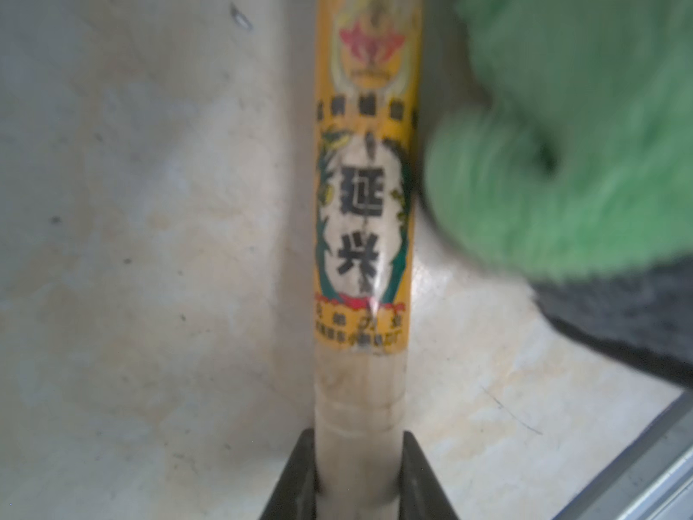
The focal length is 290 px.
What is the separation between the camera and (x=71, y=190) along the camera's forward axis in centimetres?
6.5

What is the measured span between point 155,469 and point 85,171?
0.252 ft

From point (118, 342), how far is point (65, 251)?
2.3cm

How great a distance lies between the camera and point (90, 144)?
6.4 centimetres

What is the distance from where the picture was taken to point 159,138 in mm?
66

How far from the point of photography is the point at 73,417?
7.4 centimetres

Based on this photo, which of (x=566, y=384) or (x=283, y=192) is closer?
(x=283, y=192)

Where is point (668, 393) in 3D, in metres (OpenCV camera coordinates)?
(0.136, 0.052, 0.118)

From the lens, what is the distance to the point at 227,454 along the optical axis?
0.086 meters

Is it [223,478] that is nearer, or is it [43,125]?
[43,125]

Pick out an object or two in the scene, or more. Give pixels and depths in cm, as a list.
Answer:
- labelled sickle (361, 226): 5.9 cm

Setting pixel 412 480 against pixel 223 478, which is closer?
pixel 412 480

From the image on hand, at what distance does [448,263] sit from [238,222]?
0.059 metres

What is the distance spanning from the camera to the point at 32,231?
2.56 inches

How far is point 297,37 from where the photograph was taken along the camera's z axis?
0.067m

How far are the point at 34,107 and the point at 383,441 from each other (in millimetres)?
99

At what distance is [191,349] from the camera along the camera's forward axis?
0.254 ft

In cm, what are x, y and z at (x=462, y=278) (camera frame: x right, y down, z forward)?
(3.5, 0.5, 8.8)
